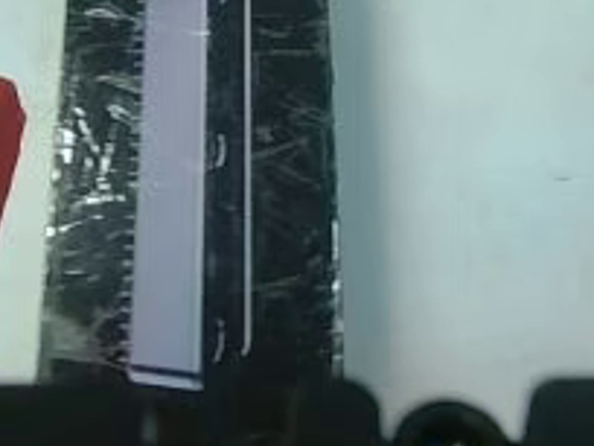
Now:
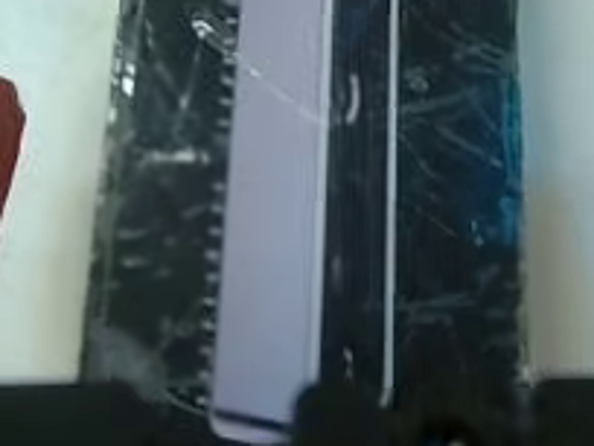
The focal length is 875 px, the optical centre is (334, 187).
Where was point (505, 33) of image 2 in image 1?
[324, 99]
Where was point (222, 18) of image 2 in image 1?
[130, 102]
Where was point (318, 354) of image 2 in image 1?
[200, 324]
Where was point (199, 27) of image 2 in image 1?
[113, 110]
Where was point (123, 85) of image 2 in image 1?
[63, 154]
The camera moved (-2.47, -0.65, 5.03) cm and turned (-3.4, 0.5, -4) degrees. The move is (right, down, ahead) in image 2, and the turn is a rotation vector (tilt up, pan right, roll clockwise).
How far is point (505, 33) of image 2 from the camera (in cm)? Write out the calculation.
Match in image 1: (324, 99)
Lens distortion: small
With the camera's turn undone = (324, 99) rotated by (3.4, -0.5, 4) degrees = (324, 45)
Parallax in x = 324 − 505 = -181 px
Pixels from centre = 324 − 334 = -10 px
Depth = (focal length × move right − pixels from centre × move ahead) / parallax = (875 × (-2.47) − (-10) × 5.03) / (-181) = (-2161.25 − (-50.3)) / (-181) = -2110.95 / (-181) = 11.7 cm
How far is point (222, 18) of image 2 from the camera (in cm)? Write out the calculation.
Match in image 1: (130, 102)
Lens distortion: small
With the camera's turn undone = (130, 102) rotated by (3.4, -0.5, 4) degrees = (129, 35)
Parallax in x = 129 − 222 = -93 px
Pixels from centre = 129 − 334 = -205 px
Depth = (focal length × move right − pixels from centre × move ahead) / parallax = (875 × (-2.47) − (-205) × 5.03) / (-93) = (-2161.25 − (-1031.15)) / (-93) = -1130.1 / (-93) = 12.2 cm
